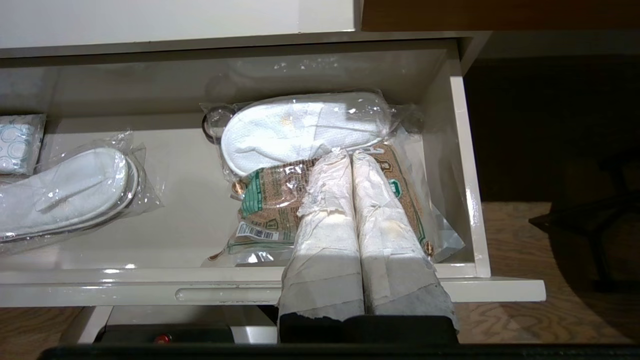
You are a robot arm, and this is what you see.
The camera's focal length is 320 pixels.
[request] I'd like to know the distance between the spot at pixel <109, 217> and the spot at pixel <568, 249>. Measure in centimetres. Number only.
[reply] 107.8
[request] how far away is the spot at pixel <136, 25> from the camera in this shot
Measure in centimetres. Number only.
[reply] 37.7
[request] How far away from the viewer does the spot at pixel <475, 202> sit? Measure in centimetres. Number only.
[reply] 37.1
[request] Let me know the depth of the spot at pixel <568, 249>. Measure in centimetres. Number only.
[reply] 86.1
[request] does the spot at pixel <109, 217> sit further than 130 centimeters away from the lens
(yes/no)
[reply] no
